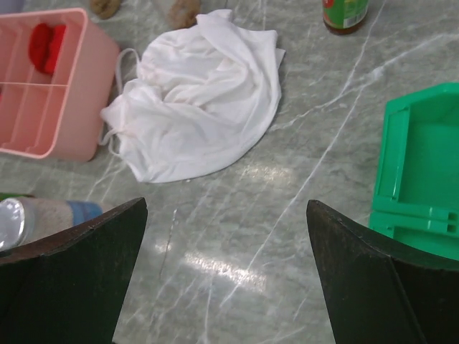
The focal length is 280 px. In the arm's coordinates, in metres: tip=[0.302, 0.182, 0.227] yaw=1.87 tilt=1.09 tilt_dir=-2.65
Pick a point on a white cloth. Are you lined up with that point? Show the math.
White cloth: at (199, 103)
Where the gripper would land if lowered vertically: (294, 214)
Gap right in the image ≈ -0.122 m
Gap up in the image ≈ 0.155 m
Image right, in the arm's axes = (cos(yaw), sin(yaw)) = (cos(1.87), sin(1.87)) = (-0.295, 0.956)
Image up, in the arm's axes = (-sin(yaw), cos(yaw)) = (-0.956, -0.295)
Move = gap right × image right + gap up × image up = -0.122 × (-0.295, 0.956) + 0.155 × (-0.956, -0.295) = (-0.112, -0.162) m
Target = tip + move = (0.302, 0.182) + (-0.112, -0.162) = (0.190, 0.020) m
Length of the move = √((-0.112)² + (-0.162)²) = 0.197 m
Lined up (within 0.02 m)? 0.197 ≥ 0.02, so no
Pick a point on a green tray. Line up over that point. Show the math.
Green tray: at (417, 188)
Where the gripper would land if lowered vertically: (294, 214)
Gap right in the image ≈ 0.135 m
Gap up in the image ≈ 0.027 m
Image right, in the arm's axes = (cos(yaw), sin(yaw)) = (cos(1.87), sin(1.87)) = (-0.295, 0.956)
Image up, in the arm's axes = (-sin(yaw), cos(yaw)) = (-0.956, -0.295)
Move = gap right × image right + gap up × image up = 0.135 × (-0.295, 0.956) + 0.027 × (-0.956, -0.295) = (-0.066, 0.121) m
Target = tip + move = (0.302, 0.182) + (-0.066, 0.121) = (0.236, 0.303) m
Length of the move = √((-0.066)² + 0.121²) = 0.138 m
Lined up to begin with (within 0.02 m)? 0.138 ≥ 0.02, so no
